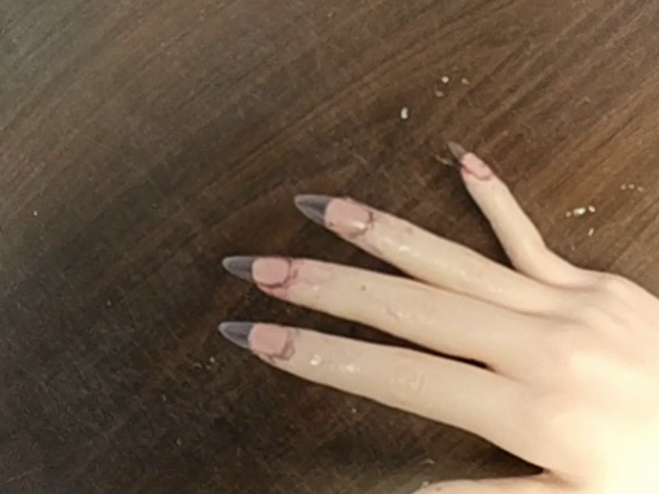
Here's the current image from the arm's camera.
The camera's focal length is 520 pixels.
The z-distance from the camera to the spot at [428, 6] is 20.3 centimetres.
The camera is separated from the spot at [126, 355] by 19.7 centimetres.
The depth at the spot at [481, 361] is 14.6 centimetres.
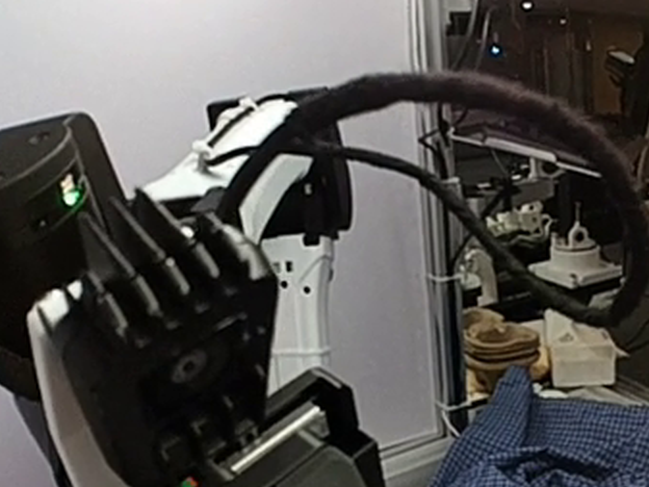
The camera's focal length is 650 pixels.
The z-distance from the camera to the spot at [341, 199] is 49.7 centimetres.
The camera is separated from the spot at [588, 422] by 72.7 centimetres.
The depth at the spot at [580, 212] is 129.6 centimetres.
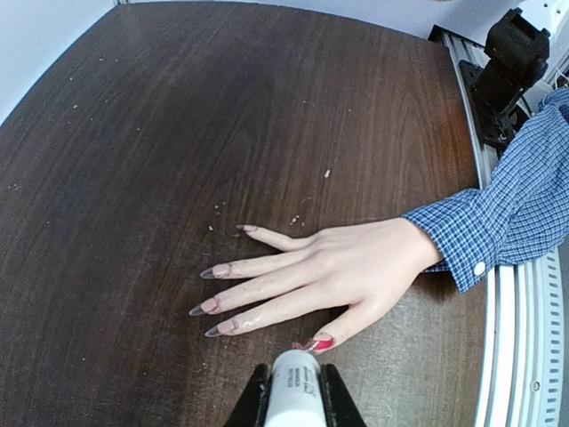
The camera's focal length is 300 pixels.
The z-distance from the camera to the spot at [170, 251] is 25.0 centimetres.
The camera is separated from the spot at [400, 203] by 28.8 centimetres.
The depth at the spot at [181, 108] is 32.4 centimetres.
